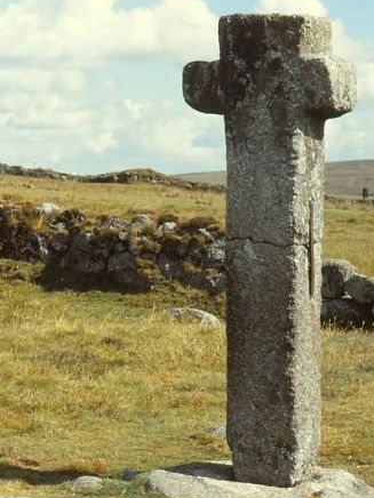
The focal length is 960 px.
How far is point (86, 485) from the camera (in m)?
11.121
